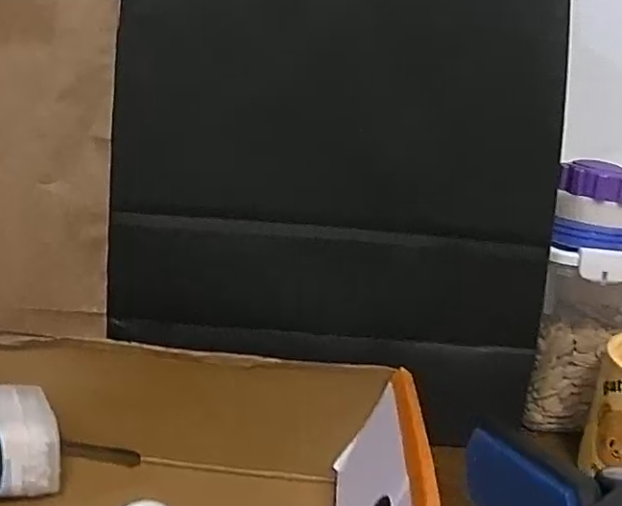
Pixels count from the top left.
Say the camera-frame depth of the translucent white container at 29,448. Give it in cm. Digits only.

31.6

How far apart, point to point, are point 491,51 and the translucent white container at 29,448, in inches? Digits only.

12.6

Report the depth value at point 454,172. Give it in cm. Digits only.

39.6

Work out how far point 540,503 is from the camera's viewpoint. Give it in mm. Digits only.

104

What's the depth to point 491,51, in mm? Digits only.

378

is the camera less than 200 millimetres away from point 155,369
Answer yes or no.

No.

